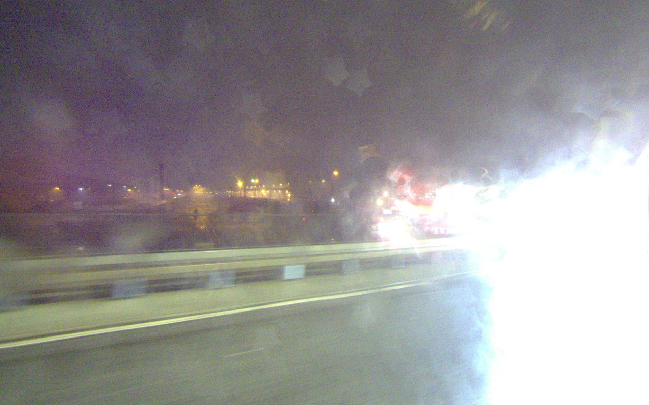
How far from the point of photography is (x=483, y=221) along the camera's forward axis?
47.8 ft

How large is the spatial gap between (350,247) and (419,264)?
2208mm

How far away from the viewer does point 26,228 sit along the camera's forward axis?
6.33 meters

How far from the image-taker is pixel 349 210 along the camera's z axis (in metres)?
10.3

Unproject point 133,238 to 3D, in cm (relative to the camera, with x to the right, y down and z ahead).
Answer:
(-415, 69, 712)

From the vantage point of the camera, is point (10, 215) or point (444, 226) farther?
point (444, 226)

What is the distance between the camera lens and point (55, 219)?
6.60m

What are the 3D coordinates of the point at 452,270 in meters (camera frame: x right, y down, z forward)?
(2.85, 1.42, 7.55)

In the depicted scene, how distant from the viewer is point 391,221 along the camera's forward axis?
1138cm

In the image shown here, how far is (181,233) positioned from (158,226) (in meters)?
0.52

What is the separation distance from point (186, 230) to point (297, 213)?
2915 millimetres

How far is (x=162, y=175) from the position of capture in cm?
5495

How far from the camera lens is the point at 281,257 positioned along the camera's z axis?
230 inches

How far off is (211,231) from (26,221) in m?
3.41

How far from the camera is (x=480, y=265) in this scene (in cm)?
816

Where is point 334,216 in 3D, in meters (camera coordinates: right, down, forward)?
(0.22, 0.33, 10.07)

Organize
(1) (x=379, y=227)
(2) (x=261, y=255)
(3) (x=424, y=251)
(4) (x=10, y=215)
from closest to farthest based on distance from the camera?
(2) (x=261, y=255)
(4) (x=10, y=215)
(3) (x=424, y=251)
(1) (x=379, y=227)

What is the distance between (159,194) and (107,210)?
2091 inches

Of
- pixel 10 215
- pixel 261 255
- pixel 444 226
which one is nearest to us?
pixel 261 255

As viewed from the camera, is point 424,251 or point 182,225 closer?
point 182,225

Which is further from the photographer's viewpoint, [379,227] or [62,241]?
[379,227]

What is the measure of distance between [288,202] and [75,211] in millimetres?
61830

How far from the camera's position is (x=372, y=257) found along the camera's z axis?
8.29 m
